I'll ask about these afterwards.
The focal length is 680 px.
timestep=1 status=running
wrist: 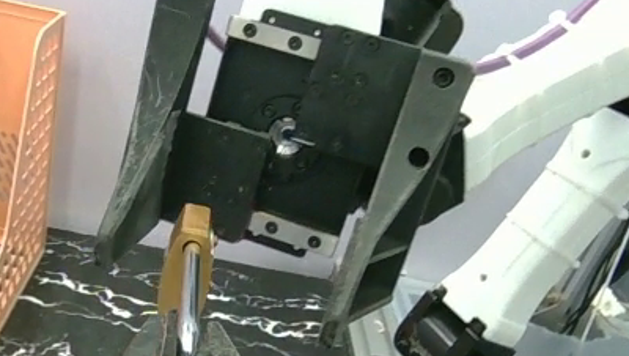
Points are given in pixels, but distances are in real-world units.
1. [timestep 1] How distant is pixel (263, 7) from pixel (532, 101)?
8.2 in
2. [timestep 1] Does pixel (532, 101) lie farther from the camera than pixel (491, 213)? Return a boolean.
false
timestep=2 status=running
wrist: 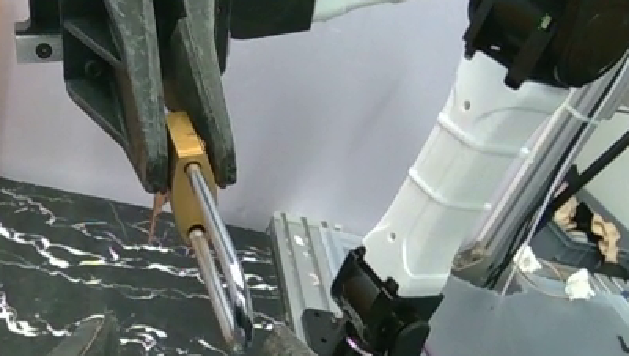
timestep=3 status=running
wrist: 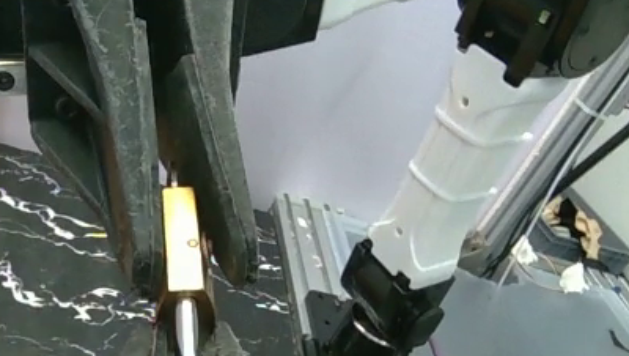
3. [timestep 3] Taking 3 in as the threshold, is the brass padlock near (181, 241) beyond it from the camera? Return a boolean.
true
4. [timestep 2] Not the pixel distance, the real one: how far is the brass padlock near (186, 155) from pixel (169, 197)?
0.6 in
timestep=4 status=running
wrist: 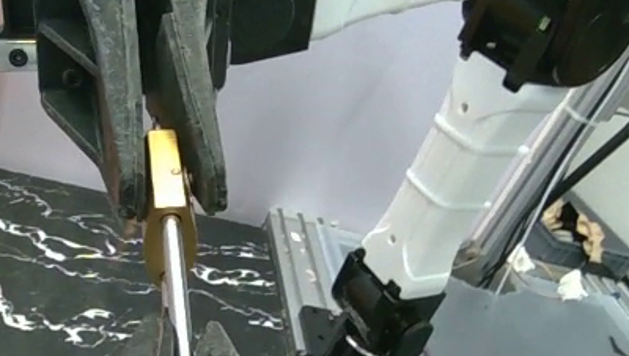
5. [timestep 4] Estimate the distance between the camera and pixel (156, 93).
6.7 in
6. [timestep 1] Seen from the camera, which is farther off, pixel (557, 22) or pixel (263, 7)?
pixel (557, 22)
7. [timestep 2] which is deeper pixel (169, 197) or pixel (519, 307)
pixel (519, 307)
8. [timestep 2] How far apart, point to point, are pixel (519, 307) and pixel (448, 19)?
15.0 in
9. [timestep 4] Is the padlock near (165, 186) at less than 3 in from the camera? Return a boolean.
false
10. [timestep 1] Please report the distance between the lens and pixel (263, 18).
11.7 in
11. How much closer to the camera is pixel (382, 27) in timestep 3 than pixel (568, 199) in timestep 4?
91.8 in
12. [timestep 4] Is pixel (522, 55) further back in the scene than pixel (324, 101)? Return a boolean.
false
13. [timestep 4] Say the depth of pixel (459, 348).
31.5 in
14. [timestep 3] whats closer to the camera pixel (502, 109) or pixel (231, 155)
pixel (231, 155)
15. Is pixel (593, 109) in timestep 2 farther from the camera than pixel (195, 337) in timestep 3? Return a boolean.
true
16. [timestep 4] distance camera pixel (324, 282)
31.6 in
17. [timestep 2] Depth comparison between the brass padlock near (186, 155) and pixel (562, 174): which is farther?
pixel (562, 174)
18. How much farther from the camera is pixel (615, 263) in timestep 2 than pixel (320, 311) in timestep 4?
80.2 in
